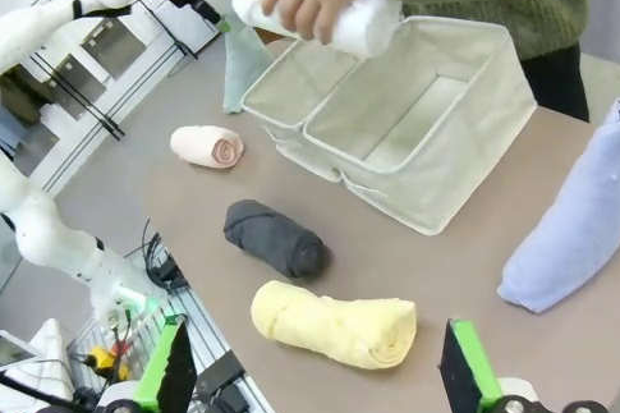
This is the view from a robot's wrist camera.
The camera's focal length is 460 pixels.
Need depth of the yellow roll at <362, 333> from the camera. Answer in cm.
50.5 centimetres
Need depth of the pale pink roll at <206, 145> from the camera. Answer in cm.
97.3 centimetres
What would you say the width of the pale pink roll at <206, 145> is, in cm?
9.0 centimetres
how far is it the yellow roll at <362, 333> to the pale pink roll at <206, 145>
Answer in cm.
61.0 centimetres
